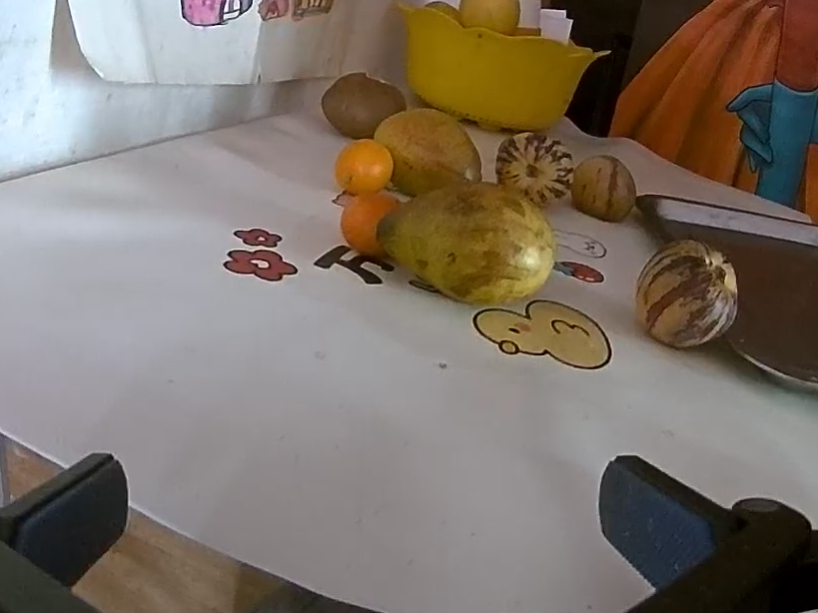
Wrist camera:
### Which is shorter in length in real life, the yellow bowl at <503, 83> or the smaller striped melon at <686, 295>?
the smaller striped melon

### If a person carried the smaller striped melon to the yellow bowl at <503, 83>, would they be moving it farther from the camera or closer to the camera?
farther

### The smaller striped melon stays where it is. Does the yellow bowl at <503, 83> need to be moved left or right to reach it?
right

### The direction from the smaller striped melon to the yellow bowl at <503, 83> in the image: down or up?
up

